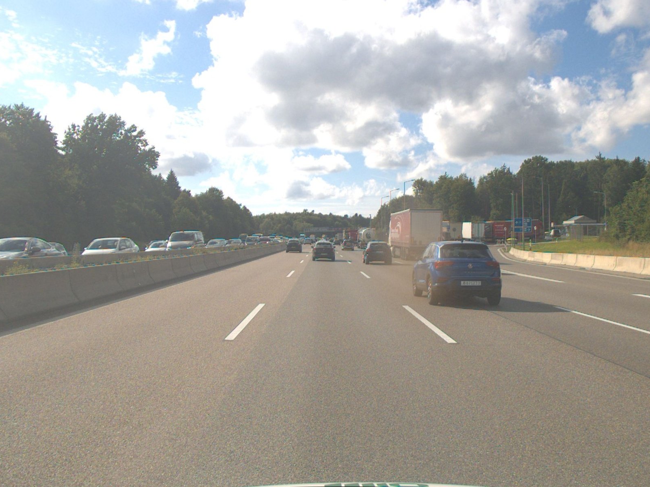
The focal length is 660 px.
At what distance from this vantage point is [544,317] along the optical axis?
13391mm

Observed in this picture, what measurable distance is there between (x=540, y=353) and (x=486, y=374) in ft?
5.67

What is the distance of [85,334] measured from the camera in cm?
1071

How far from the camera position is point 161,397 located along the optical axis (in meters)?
6.44

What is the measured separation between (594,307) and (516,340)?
21.1 feet

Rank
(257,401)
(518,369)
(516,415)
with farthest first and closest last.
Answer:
(518,369)
(257,401)
(516,415)

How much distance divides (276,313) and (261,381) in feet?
22.1

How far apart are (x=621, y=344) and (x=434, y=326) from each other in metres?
3.26

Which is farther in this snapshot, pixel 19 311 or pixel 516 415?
pixel 19 311

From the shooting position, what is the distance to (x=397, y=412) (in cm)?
601

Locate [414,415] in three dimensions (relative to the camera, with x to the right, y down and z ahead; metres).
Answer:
(0.80, 1.47, 5.86)

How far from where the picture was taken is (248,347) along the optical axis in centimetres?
956

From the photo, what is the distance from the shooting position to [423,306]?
51.8 feet

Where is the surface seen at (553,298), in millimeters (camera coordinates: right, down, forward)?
(6244, 1448, 17751)

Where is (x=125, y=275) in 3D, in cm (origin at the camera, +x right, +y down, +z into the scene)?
(-598, 91, 1988)

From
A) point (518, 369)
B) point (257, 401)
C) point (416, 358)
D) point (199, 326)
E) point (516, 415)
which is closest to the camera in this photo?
point (516, 415)

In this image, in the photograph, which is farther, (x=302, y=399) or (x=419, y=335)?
(x=419, y=335)

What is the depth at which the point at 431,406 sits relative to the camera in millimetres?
6210

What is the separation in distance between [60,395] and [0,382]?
1106 millimetres

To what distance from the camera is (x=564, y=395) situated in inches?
258

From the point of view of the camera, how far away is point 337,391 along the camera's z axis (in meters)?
6.72

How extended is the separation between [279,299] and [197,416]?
11.5 meters

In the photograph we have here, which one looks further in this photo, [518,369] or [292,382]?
[518,369]
